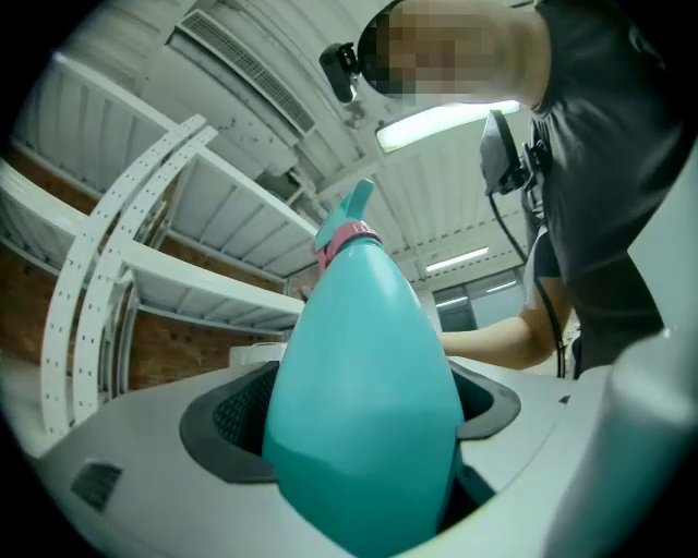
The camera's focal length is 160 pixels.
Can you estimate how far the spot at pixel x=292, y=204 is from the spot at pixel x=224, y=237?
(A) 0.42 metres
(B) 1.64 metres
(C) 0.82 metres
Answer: C
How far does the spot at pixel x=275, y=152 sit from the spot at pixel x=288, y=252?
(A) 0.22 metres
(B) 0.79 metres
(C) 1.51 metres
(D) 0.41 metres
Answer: B
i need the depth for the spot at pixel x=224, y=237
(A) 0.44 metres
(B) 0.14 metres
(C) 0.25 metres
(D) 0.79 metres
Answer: D
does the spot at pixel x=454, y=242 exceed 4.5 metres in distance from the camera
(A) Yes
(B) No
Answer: B
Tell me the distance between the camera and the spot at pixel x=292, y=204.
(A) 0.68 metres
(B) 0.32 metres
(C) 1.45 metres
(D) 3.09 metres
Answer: C
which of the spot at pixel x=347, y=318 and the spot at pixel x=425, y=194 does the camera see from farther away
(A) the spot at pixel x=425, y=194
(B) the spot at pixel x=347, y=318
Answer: A
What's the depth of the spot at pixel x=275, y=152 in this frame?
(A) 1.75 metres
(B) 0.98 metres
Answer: B
